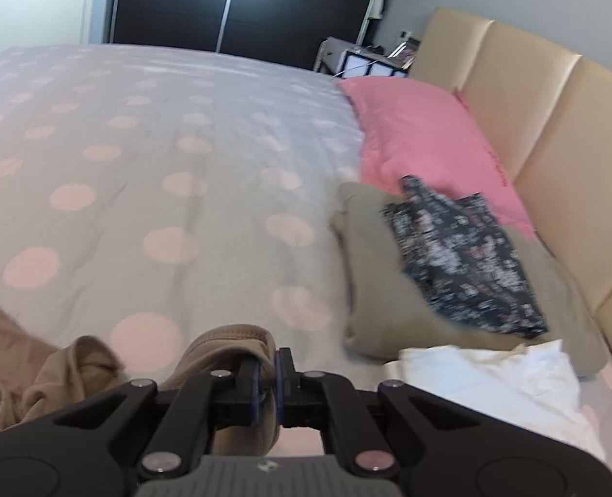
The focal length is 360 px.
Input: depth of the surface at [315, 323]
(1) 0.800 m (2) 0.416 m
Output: 2
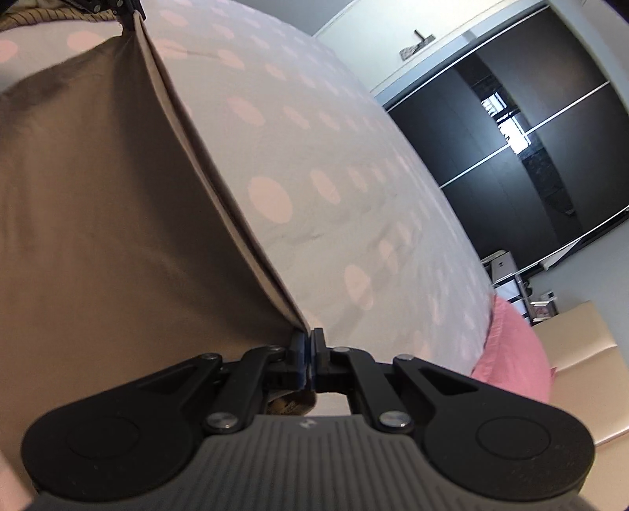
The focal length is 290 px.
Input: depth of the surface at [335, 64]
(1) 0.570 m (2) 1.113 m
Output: 2
